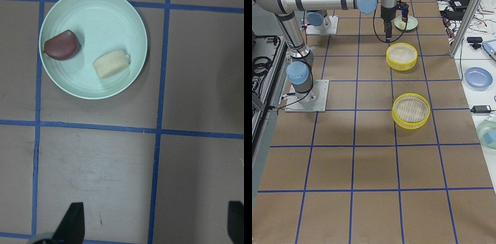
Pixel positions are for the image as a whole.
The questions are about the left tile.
Seen from the gripper's frame, the fingertips reach the cream-white bun seen at (111,64) by moving 5.7 cm to the left, 13.4 cm up and 27.6 cm forward.
Relative to the gripper, the dark reddish-brown bun seen at (62,45) is on the left.
Along where the gripper points, the separation between its tips and the dark reddish-brown bun seen at (62,45) is 27.5 cm.
